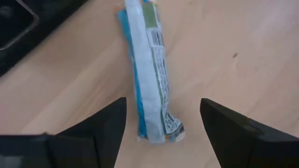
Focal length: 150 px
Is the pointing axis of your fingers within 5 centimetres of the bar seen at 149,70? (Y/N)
Y.
